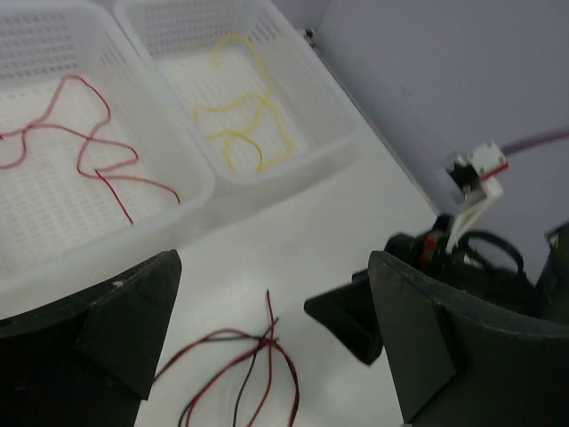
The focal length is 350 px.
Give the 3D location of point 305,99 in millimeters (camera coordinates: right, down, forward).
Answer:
(32, -208, 605)

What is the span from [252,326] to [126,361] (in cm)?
37.0

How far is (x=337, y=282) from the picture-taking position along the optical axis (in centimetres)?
52.9

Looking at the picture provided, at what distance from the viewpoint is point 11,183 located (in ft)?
1.39

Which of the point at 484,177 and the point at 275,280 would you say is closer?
the point at 484,177

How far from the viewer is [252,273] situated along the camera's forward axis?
0.49m

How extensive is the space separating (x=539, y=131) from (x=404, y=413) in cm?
57.5

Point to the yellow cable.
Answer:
(262, 106)

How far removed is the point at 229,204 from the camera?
521mm

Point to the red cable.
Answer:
(80, 133)

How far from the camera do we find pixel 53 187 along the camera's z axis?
438 mm

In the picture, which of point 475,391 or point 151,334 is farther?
point 151,334

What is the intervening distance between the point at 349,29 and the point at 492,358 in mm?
788

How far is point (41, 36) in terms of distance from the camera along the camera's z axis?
0.46m

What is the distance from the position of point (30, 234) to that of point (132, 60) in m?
0.25

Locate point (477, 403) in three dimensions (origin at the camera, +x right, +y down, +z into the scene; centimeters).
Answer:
(3.9, 3.8, 7.0)

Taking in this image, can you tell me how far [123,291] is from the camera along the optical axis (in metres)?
0.10

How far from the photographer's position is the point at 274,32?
1.981 ft

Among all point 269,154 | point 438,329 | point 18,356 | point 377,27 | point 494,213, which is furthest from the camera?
point 377,27
